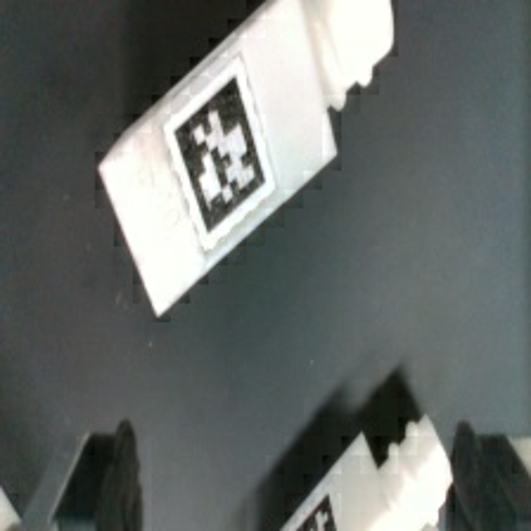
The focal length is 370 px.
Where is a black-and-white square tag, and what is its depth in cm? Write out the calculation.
Position in the image: (216, 143)
Opposite edges: (175, 168), (264, 142)
Apparent size = √((264 - 175)² + (168 - 142)²) = 93 px
True size ≈ 2.6 cm
Distance from the camera = focal length × true size / apparent size = 370 × 2.6 / 93 = 10.3 cm
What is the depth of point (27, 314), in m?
0.139
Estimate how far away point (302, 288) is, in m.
0.154
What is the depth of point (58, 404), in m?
0.148
